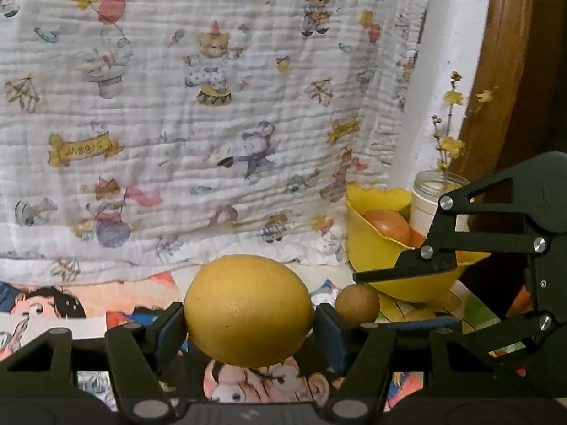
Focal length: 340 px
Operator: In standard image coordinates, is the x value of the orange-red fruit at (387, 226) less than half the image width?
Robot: No.
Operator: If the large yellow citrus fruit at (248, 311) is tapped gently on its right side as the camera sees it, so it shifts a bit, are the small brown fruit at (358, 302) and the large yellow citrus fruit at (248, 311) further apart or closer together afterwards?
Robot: Further apart.
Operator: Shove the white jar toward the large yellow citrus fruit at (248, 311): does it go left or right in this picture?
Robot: Left.
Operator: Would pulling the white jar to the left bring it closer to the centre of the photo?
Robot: Yes.
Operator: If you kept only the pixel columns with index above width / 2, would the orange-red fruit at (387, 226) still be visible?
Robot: Yes.
